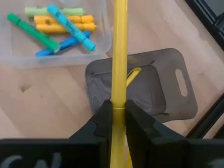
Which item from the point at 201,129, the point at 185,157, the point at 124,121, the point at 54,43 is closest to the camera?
the point at 185,157

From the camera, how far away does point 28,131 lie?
0.956 feet

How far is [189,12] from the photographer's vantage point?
44.2 centimetres

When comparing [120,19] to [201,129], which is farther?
[201,129]

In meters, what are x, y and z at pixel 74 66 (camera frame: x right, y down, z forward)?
(-0.082, -0.038, 0.330)

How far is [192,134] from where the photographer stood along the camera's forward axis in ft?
1.208

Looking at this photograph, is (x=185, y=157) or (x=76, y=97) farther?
(x=76, y=97)

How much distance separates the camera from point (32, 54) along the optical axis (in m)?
0.309

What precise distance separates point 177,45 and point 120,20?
0.356 meters

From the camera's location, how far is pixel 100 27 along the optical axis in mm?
359

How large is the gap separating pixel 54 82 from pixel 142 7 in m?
0.300

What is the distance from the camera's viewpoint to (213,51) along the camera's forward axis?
17.37 inches

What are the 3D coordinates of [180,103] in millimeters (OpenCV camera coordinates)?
(172, 50, 387)

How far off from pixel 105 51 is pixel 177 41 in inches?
8.06

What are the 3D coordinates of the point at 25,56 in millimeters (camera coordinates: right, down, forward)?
(-178, -57, 306)

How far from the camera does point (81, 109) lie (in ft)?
1.045

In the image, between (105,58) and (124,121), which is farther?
(105,58)

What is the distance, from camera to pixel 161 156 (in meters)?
0.053

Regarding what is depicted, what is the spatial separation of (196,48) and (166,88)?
0.155m

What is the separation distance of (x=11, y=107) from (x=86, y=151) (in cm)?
32.1

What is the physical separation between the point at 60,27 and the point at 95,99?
169mm

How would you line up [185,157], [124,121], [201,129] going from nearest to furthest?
[185,157]
[124,121]
[201,129]

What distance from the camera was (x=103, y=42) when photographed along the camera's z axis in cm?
35.4
